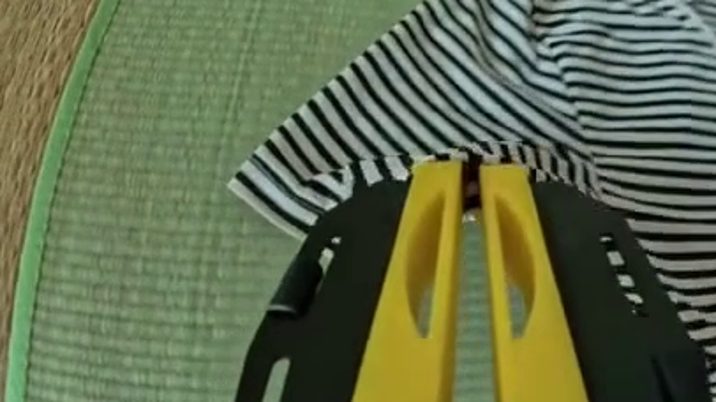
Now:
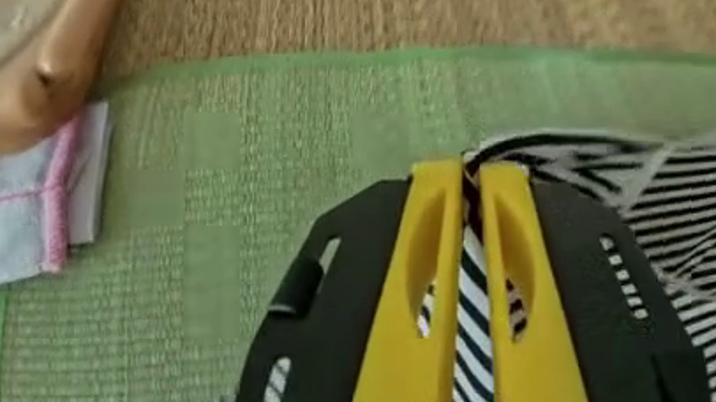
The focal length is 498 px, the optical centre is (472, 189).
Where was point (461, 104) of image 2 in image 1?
out of view
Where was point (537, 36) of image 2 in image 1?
out of view
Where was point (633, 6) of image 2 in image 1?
out of view
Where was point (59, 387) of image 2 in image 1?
out of view
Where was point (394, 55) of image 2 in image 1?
out of view
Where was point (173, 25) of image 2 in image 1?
out of view
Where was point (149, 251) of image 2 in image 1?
out of view
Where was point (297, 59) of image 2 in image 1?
out of view
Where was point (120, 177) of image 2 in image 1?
out of view
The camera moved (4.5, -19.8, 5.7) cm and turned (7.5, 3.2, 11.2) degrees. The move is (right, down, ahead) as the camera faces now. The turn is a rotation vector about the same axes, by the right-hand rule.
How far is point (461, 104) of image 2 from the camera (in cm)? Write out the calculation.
Match in image 1: out of view, so can't triangulate
Depth by eye ≈ 46.5 cm
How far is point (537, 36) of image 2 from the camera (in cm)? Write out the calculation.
Match in image 1: out of view, so can't triangulate
Depth by eye ≈ 53.5 cm
